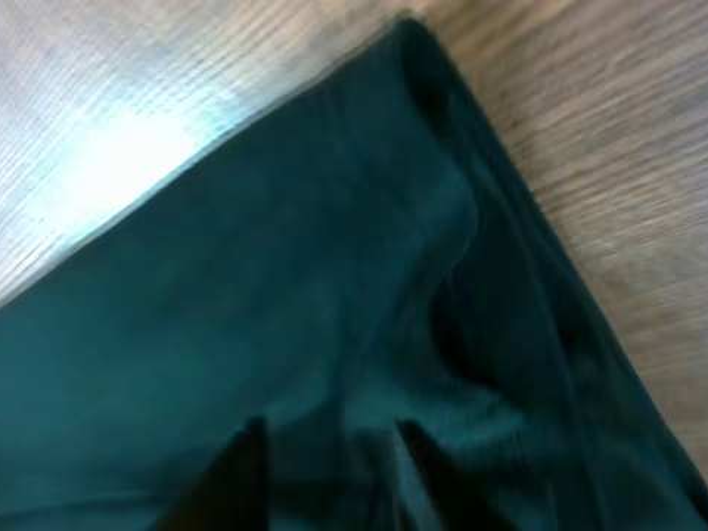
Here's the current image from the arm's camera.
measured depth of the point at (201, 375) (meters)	0.168
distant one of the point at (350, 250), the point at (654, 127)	point at (350, 250)
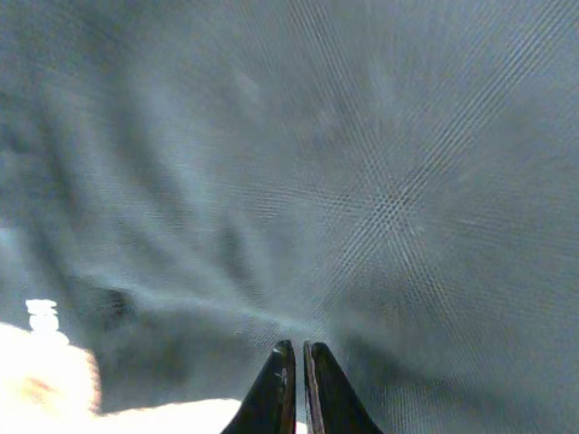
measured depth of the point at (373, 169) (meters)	0.102
